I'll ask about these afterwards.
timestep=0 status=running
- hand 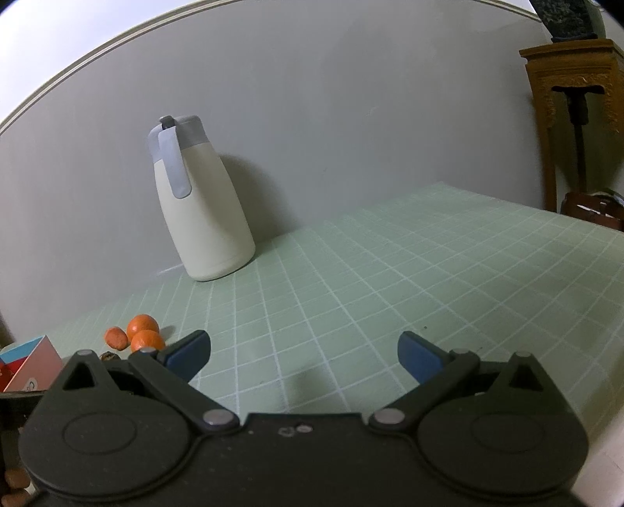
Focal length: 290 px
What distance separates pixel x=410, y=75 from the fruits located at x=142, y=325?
~68.5 cm
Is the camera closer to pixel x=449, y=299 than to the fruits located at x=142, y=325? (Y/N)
Y
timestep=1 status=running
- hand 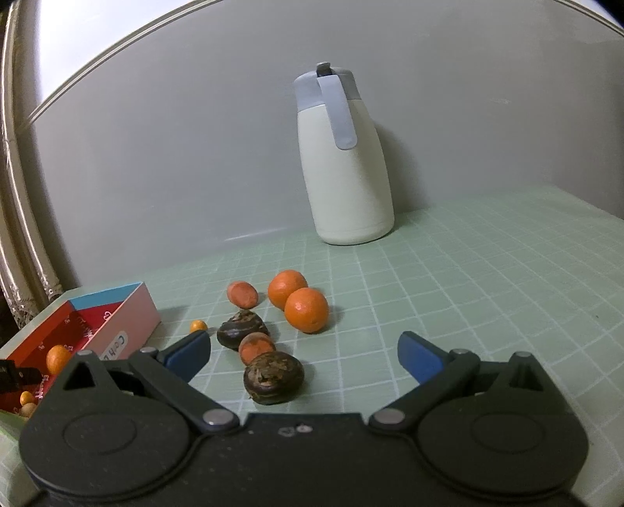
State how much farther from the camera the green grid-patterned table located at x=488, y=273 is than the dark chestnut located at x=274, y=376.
8.0 cm farther.
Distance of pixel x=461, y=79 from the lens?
Somewhere near 41.5 cm.
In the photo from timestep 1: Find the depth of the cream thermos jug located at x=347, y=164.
The depth is 37.3 cm.
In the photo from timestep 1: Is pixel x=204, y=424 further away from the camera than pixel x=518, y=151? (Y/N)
N
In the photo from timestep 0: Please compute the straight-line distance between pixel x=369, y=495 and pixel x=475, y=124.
Around 78.9 cm.
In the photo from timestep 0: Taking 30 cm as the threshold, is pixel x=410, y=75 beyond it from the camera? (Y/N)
Y
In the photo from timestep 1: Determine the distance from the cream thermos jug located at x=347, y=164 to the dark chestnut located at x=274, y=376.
About 29.4 cm apart.
